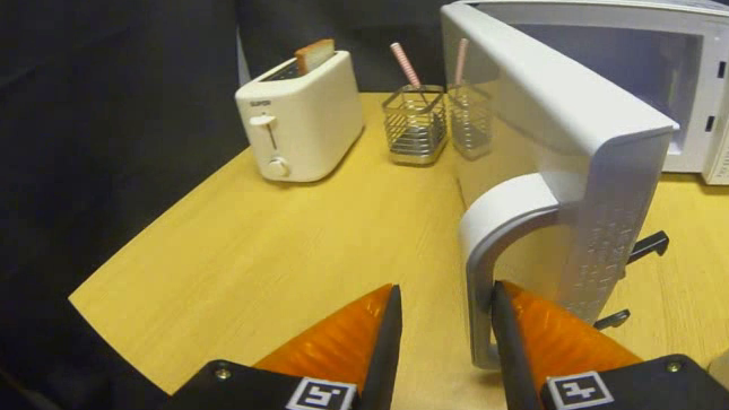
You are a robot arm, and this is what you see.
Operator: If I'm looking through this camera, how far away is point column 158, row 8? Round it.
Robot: The camera is 66 centimeters from point column 158, row 8.
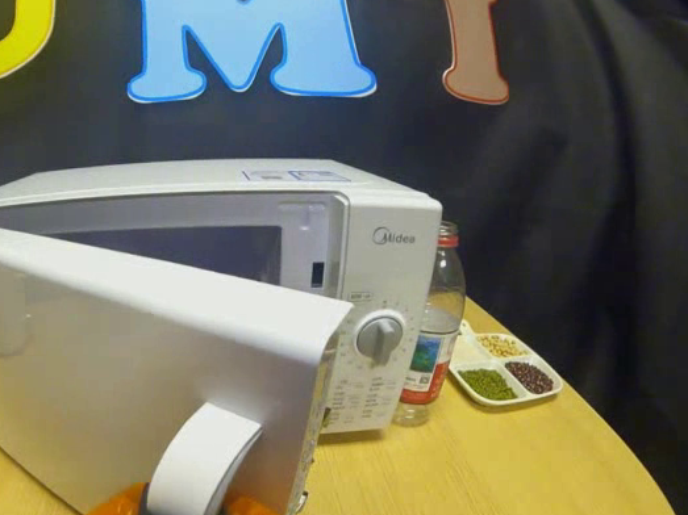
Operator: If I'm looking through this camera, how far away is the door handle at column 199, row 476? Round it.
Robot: The camera is 10 centimeters from the door handle at column 199, row 476.
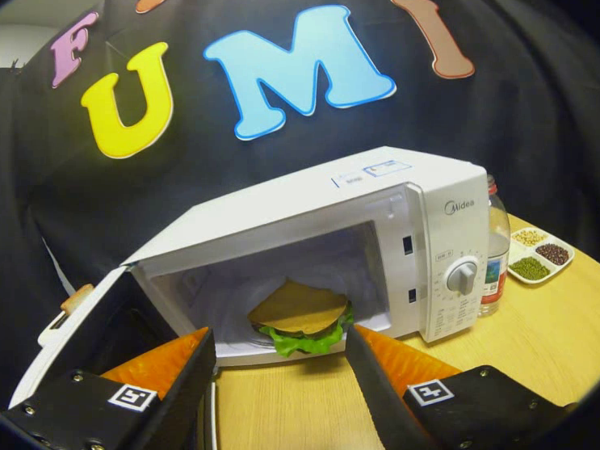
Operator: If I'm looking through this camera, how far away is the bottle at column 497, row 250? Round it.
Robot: The camera is 25 centimeters from the bottle at column 497, row 250.
